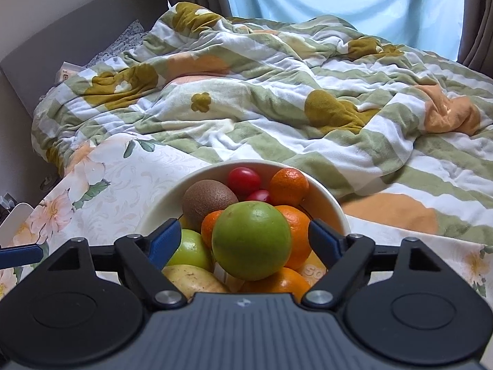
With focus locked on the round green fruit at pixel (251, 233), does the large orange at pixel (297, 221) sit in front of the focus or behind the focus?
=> behind the focus
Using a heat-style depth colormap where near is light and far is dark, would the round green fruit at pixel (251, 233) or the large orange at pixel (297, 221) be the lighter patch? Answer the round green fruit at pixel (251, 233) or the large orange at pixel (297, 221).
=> the round green fruit
